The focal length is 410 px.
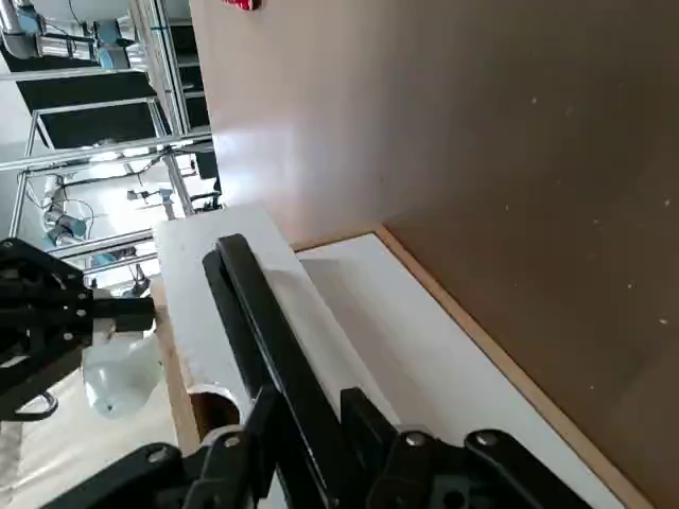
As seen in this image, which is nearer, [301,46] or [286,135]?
[301,46]

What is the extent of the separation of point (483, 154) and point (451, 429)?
0.162m

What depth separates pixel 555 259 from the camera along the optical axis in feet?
0.717

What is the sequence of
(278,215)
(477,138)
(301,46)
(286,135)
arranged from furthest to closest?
1. (278,215)
2. (286,135)
3. (301,46)
4. (477,138)

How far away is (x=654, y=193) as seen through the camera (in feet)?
0.543

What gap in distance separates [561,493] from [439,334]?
0.658 ft

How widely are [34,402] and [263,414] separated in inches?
10.69

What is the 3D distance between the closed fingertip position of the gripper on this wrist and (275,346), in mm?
29

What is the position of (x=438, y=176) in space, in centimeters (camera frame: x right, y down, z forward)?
(6.9, -5.7, 29.2)

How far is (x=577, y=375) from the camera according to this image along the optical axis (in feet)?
0.737

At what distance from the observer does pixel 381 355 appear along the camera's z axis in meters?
0.270

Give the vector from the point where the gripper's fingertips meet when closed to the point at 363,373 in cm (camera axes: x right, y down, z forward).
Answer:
(1.9, -0.1, 3.0)

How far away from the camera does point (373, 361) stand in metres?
0.266

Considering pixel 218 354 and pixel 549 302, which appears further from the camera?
pixel 549 302

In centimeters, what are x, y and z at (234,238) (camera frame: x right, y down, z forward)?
(-5.8, -1.0, 22.5)

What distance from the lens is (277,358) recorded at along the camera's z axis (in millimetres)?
164

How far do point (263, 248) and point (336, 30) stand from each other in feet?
0.762

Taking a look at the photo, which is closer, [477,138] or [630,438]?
[630,438]

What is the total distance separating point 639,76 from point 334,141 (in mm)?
310

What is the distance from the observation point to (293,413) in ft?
0.478

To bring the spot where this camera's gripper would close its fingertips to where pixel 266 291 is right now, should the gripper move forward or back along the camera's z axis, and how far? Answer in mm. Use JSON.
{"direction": "forward", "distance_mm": 40}

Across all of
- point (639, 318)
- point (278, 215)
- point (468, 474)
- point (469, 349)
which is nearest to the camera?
point (468, 474)

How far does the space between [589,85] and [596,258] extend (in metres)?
0.079

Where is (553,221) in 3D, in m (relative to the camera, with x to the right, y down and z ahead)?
(0.111, -0.018, 0.213)

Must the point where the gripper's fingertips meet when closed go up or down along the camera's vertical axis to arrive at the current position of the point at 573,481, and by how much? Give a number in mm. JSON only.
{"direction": "down", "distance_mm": 62}

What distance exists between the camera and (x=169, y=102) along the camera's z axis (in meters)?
1.903

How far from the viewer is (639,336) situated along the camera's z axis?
0.187m
